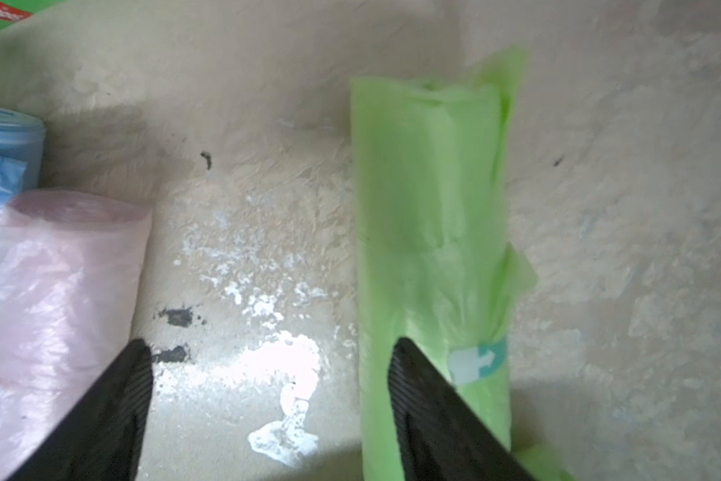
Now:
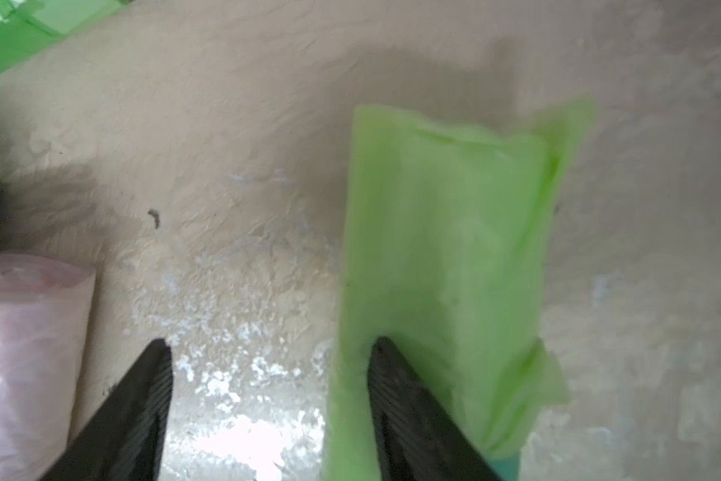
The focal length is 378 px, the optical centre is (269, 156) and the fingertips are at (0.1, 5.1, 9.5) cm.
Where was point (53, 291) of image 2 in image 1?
[122, 223]
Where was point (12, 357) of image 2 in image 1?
[97, 280]
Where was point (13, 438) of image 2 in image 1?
[95, 351]
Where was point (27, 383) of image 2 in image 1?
[107, 303]
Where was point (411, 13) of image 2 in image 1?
out of view
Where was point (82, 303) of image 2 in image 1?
[145, 234]
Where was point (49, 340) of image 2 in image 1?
[126, 265]
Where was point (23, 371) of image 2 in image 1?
[105, 293]
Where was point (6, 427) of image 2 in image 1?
[90, 341]
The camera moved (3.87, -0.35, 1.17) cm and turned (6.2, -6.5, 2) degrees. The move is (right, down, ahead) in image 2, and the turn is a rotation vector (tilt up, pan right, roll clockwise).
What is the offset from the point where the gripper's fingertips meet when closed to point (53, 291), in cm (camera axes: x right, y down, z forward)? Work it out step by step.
In image 1: (122, 223)
Lens distortion: small
Without the rotation = (122, 223) rotated by (-6.2, 6.5, -2) degrees = (170, 267)
Disparity in x = 170 - 53 = 117 px
Pixels from centre = 170 - 269 = -99 px
Depth = (focal length · move right - pixels from centre · move ahead) / disparity = (378 · 3.87 - (-99) · 1.17) / 117 = (1462.86 - (-115.83)) / 117 = 1578.69 / 117 = 13.5 cm
Right of the camera ≈ -7.7 cm
Down from the camera ≈ 4.5 cm
From the fingertips = (right, down, depth) - fingertips = (-7.7, 4.5, 13.5) - (0.1, 5.1, 9.5) = (-7.8, -0.6, 4.0) cm
Between the fingers? no
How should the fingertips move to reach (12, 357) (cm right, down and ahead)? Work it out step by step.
In image 1: (97, 280)
Lens distortion: small
Without the rotation = (97, 280) rotated by (-6.2, 6.5, -2) degrees = (145, 326)
Disparity in x = 145 - 12 = 133 px
Pixels from centre = 145 - 269 = -124 px
Depth = (focal length · move right - pixels from centre · move ahead) / disparity = (378 · 3.87 - (-124) · 1.17) / 133 = (1462.86 - (-145.08)) / 133 = 1607.94 / 133 = 12.1 cm
Right of the camera ≈ -8.3 cm
Down from the camera ≈ 6.0 cm
From the fingertips = (right, down, depth) - fingertips = (-8.3, 6.0, 12.1) - (0.1, 5.1, 9.5) = (-8.4, 0.9, 2.6) cm
Between the fingers? no
